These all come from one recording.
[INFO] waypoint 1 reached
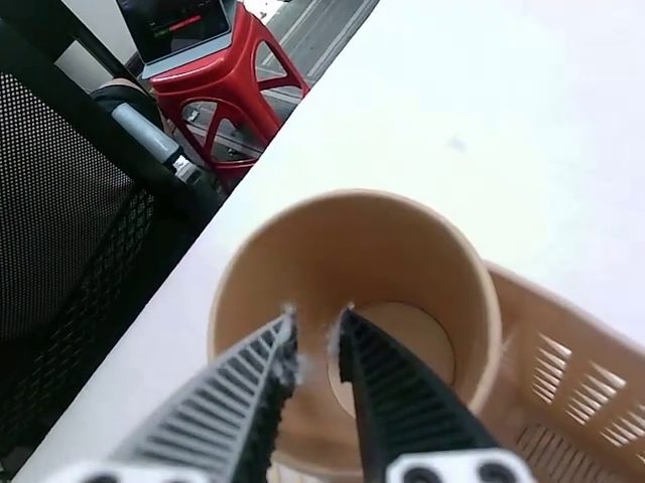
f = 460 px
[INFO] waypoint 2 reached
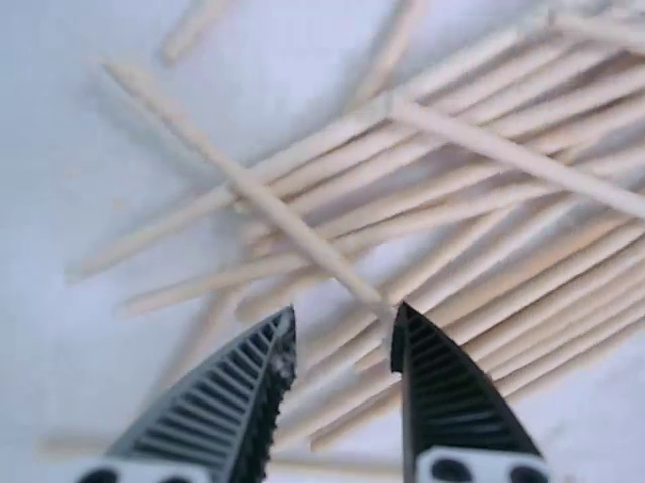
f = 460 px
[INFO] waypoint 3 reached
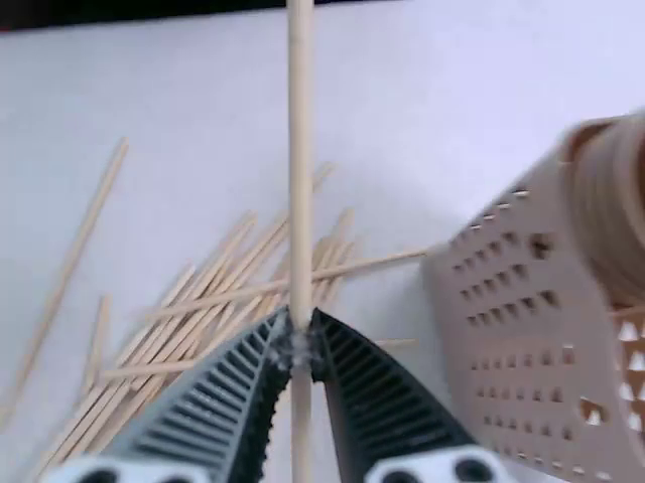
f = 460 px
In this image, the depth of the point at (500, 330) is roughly 220 mm.
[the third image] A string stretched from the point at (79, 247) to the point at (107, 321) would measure 49 mm.
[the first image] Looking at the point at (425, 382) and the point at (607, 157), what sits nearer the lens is the point at (425, 382).
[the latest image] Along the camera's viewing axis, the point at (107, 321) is 274 mm out.
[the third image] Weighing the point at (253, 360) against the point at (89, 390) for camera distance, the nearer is the point at (253, 360).
